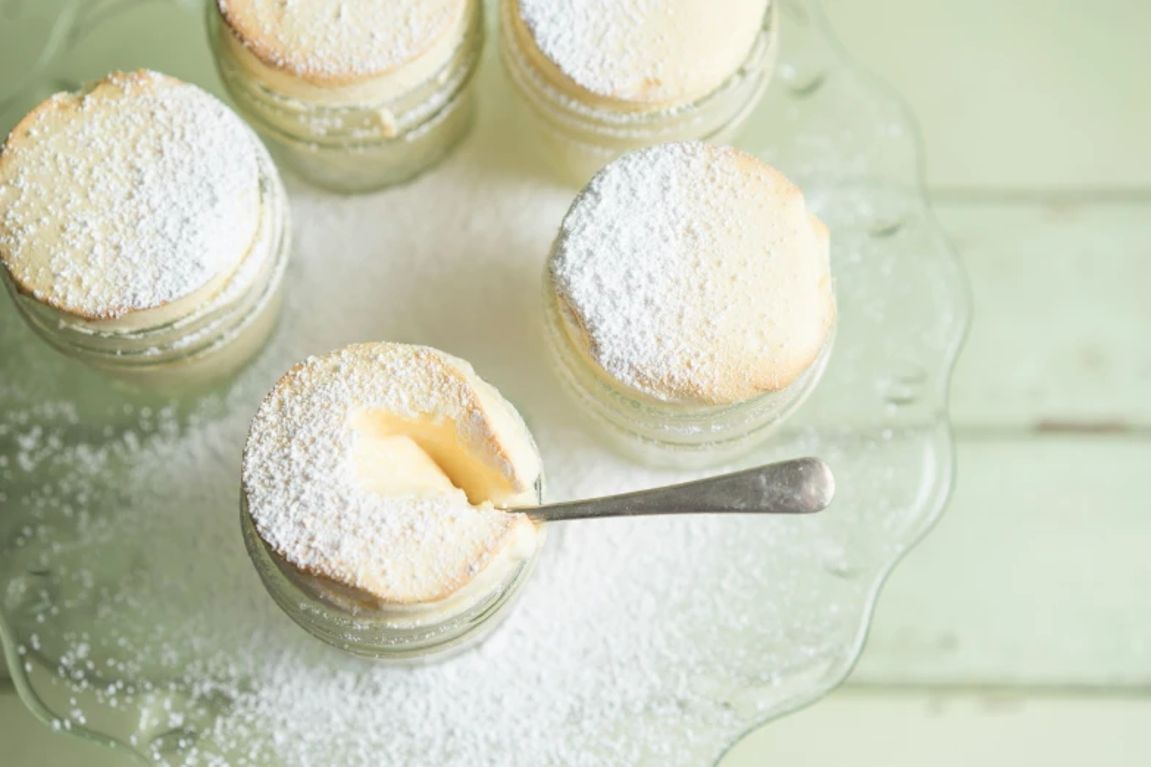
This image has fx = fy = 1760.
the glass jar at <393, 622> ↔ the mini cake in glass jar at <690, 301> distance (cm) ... 11
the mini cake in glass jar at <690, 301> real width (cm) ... 8
